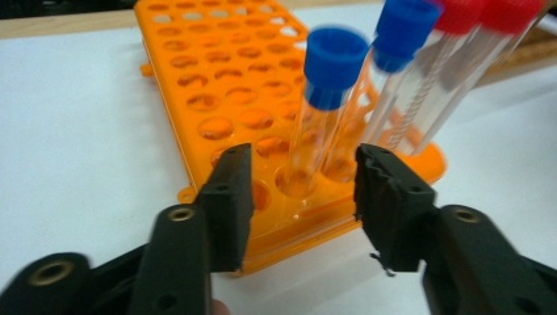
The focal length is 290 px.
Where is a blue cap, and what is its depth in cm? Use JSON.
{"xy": [409, 16], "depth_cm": 7.7}
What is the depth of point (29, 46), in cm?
26.5
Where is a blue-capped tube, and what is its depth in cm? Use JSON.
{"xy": [336, 47], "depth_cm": 7.6}
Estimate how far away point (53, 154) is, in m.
0.185
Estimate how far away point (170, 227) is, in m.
0.066
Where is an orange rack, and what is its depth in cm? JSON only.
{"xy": [225, 47], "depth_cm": 20.1}
